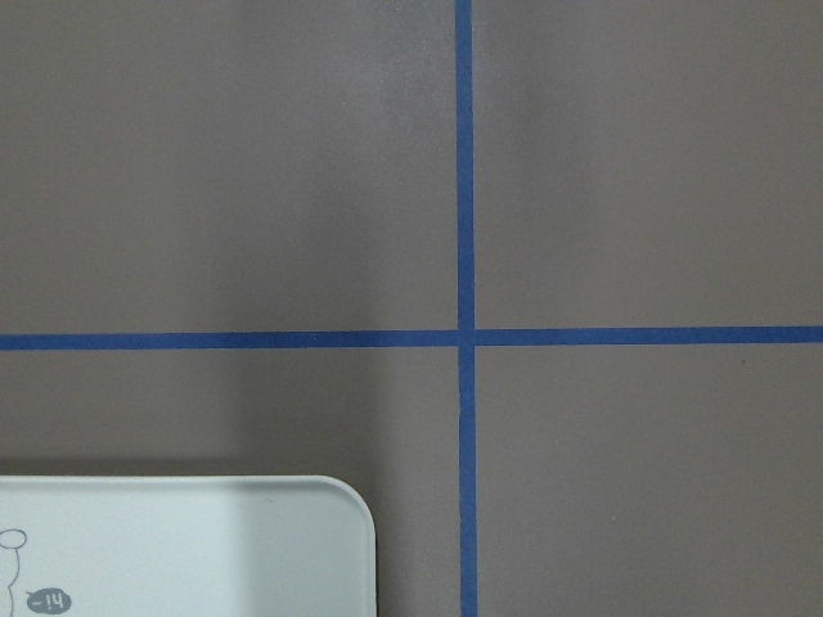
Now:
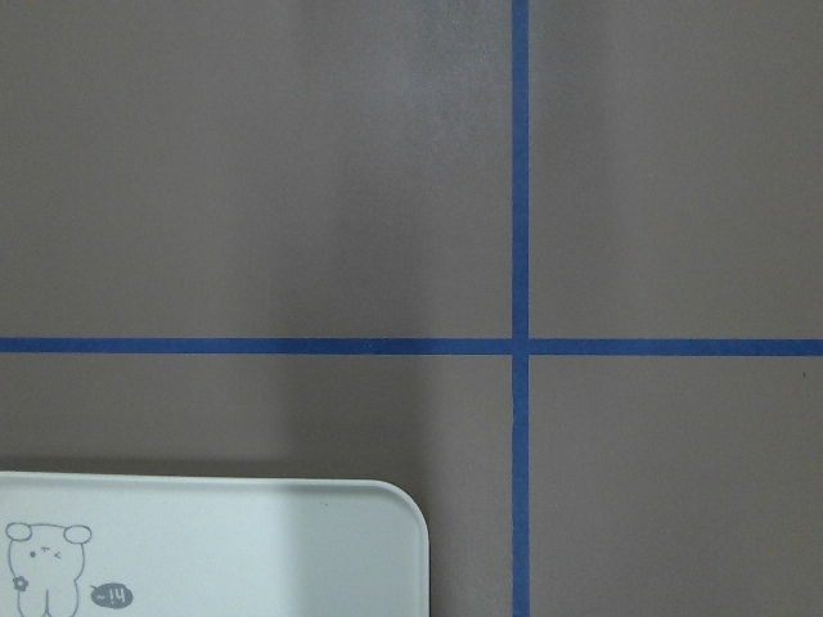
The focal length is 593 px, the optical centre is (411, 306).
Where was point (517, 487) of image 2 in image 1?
[465, 479]
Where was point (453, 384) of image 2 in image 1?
[399, 377]
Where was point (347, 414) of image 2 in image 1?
[293, 409]
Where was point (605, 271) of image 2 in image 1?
[549, 261]
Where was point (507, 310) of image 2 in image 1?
[453, 301]
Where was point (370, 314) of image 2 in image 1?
[315, 306]
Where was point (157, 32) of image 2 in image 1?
[90, 16]
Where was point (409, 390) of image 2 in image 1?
[355, 383]
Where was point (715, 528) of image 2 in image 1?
[659, 514]
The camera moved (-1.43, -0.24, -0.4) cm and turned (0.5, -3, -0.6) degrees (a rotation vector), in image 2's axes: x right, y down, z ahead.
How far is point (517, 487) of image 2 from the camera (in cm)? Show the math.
Match in image 1: (465, 479)
Lens distortion: small
Corrected for the turn = (465, 479) rotated by (-0.5, 3, 0.6) degrees = (495, 486)
Shift in x = 495 - 517 = -22 px
Pixels from centre = 495 - 411 = 84 px
Depth = (focal length * move right - pixels from centre * move ahead) / shift = (593 * (-1.43) - 84 * (-0.4)) / (-22) = (-847.99 - (-33.6)) / (-22) = -814.39 / (-22) = 37.0 cm
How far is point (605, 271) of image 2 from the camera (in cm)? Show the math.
Match in image 1: (549, 261)
Lens distortion: small
Corrected for the turn = (549, 261) rotated by (-0.5, 3, 0.6) degrees = (583, 267)
Shift in x = 583 - 605 = -22 px
Pixels from centre = 583 - 411 = 172 px
Depth = (focal length * move right - pixels from centre * move ahead) / shift = (593 * (-1.43) - 172 * (-0.4)) / (-22) = (-847.99 - (-68.8)) / (-22) = -779.19 / (-22) = 35.4 cm
